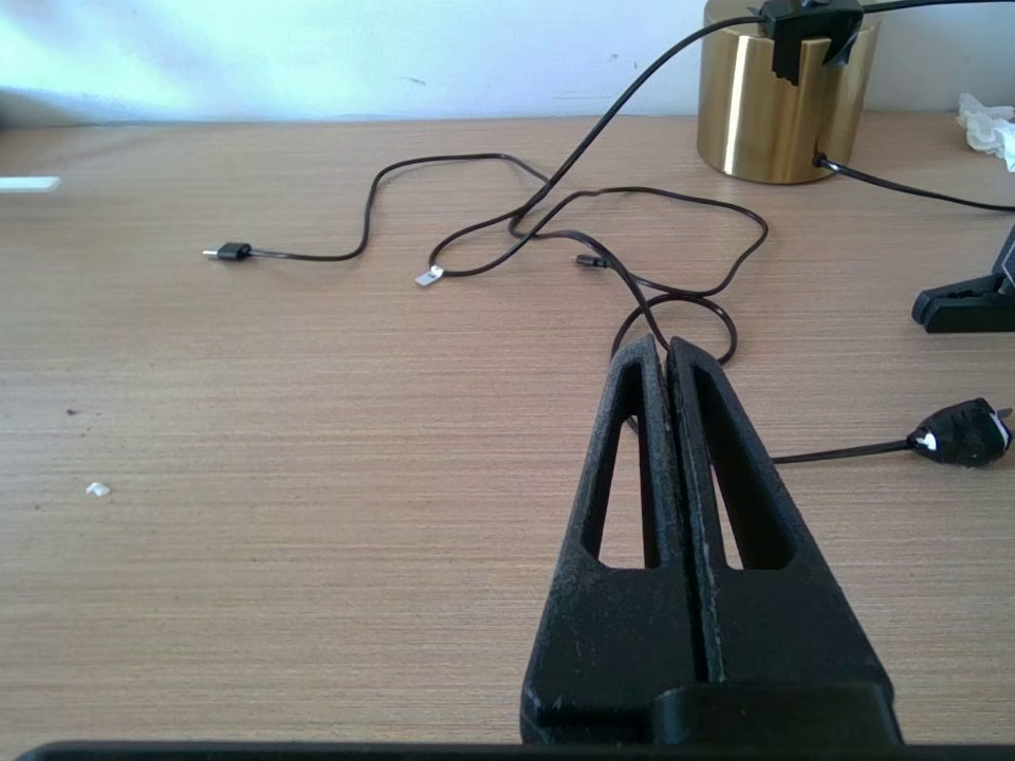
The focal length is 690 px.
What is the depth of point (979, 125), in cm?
51.9
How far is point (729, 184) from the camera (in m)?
0.506
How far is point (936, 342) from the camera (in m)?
0.393
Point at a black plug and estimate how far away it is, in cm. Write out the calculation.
Position in the image: (962, 437)
Endpoints: (956, 405), (977, 466)
Span in the image = sqrt((977 - 956)^2 + (466 - 405)^2) = 65 px
Real span: about 3.1 cm
Depth = focal length * real span / span in the image = 690 * 3.1 / 65 = 32.9 cm
